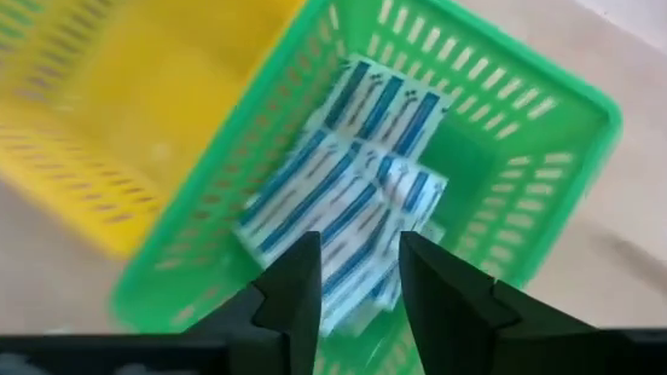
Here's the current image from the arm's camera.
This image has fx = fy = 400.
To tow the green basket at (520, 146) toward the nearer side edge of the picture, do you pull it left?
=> No.
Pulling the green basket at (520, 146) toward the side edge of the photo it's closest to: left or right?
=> Right.
